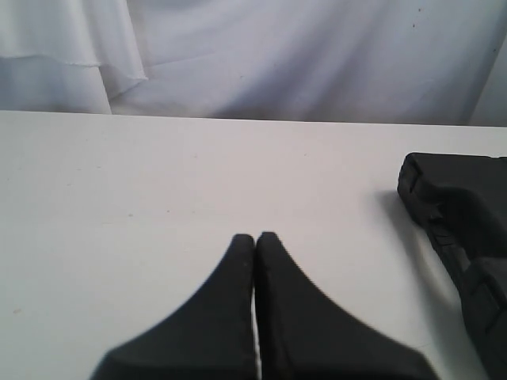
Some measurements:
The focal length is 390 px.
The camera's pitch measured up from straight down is 56 deg.
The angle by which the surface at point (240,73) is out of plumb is 0 deg.
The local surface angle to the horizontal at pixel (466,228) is 89 deg.
